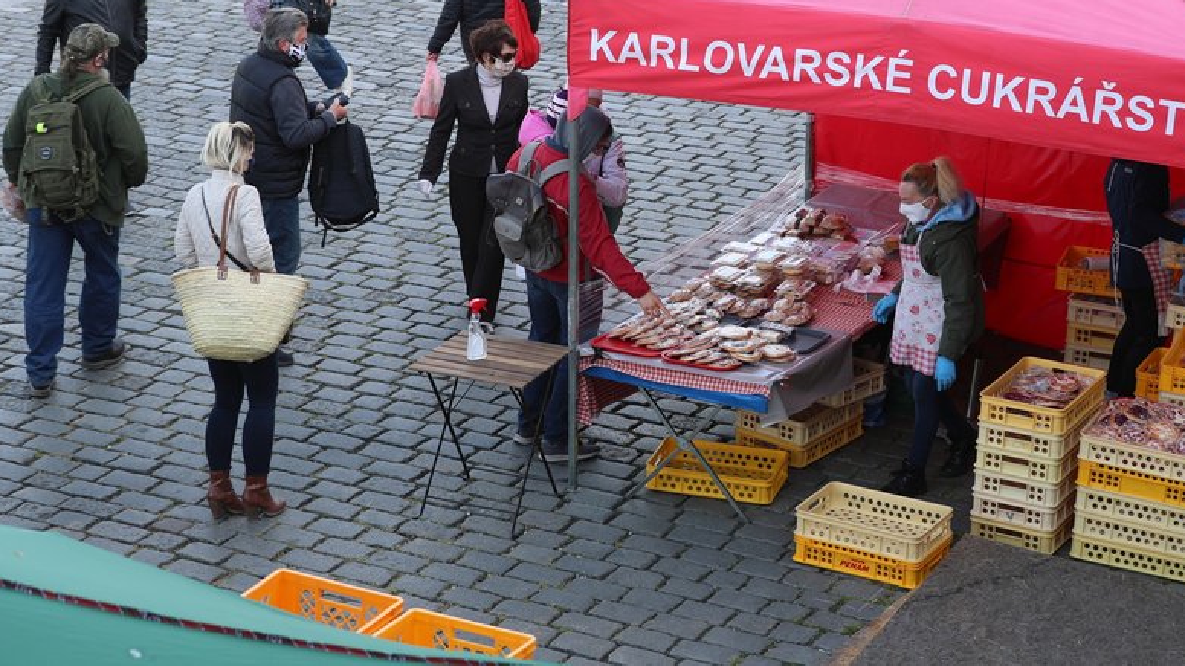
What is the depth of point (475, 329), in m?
7.852
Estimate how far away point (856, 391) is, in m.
8.656
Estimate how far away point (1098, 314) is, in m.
9.125
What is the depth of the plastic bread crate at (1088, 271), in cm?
933.6
